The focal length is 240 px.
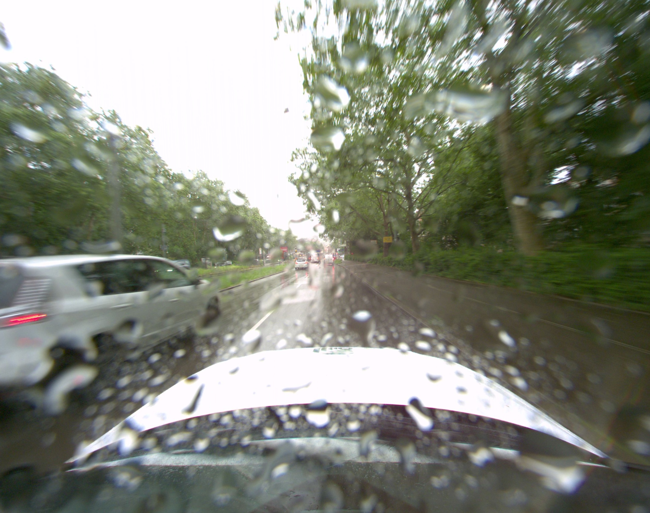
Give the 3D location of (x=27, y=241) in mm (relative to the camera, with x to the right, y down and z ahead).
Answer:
(-28493, -1280, 22956)

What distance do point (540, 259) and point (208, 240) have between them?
68780 mm

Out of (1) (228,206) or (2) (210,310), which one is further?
(1) (228,206)

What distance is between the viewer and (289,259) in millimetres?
43996

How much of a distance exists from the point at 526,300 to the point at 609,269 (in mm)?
1702

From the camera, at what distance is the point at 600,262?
562 centimetres

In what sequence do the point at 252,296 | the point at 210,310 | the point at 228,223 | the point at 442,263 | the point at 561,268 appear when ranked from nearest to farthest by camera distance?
1. the point at 210,310
2. the point at 561,268
3. the point at 252,296
4. the point at 442,263
5. the point at 228,223

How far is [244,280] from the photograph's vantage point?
15.5 meters

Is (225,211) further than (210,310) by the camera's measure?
Yes

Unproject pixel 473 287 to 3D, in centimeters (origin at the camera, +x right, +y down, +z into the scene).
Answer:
(539, 120, 913)

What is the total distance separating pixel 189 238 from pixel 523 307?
54.3 meters

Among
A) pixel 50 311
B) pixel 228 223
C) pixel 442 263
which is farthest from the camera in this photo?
pixel 228 223

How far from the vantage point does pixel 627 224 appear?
343 inches

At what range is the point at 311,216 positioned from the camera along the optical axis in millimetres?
31102

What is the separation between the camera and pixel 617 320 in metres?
4.43

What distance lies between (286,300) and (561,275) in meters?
8.23

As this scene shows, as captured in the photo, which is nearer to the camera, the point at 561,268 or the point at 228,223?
the point at 561,268

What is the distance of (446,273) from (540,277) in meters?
5.77

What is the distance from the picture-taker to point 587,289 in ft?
20.0

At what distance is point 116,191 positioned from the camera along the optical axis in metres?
7.33

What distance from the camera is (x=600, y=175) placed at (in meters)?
20.4

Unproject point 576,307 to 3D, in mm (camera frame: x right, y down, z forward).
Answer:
(5597, 1185, 5519)

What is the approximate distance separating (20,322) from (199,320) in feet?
8.79
